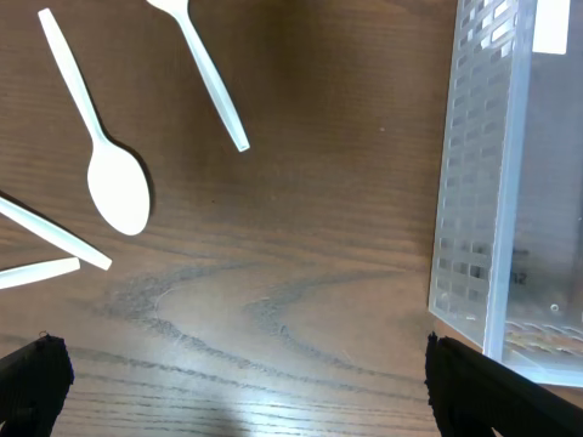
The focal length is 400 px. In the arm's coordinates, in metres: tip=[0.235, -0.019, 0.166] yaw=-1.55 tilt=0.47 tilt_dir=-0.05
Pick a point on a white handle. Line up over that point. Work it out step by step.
White handle: pixel (41, 228)
Going straight down, the gripper lands at: (235, 271)
Gap right in the image ~ -0.134 m
Gap up in the image ~ 0.029 m
Image right, in the arm's axes = (cos(yaw), sin(yaw)) = (cos(-1.55), sin(-1.55)) = (0.021, -1.000)
Image up, in the arm's axes = (-sin(yaw), cos(yaw)) = (1.000, 0.021)
Move = gap right * image right + gap up * image up = -0.134 * (0.021, -1.000) + 0.029 * (1.000, 0.021) = (0.026, 0.135) m
New position = tip + move = (0.235, -0.019) + (0.026, 0.135) = (0.261, 0.116) m
Distance to move = sqrt(0.026**2 + 0.135**2) = 0.137 m
Lined up already (within 0.02 m)? 0.137 >= 0.02, so no
